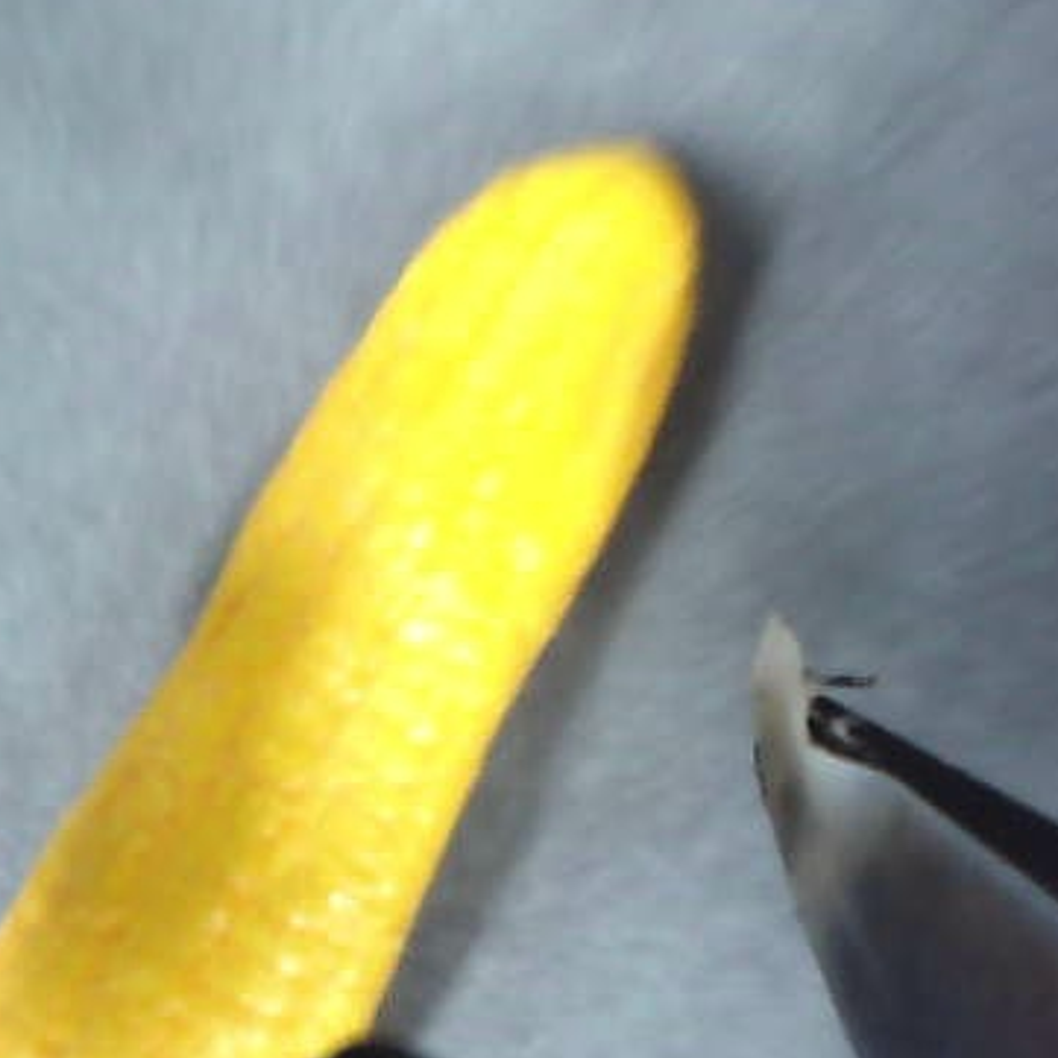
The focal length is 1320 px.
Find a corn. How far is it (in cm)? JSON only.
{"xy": [200, 936], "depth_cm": 13.1}
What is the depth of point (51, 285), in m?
0.18
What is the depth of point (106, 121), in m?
0.18
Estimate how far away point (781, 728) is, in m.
0.13
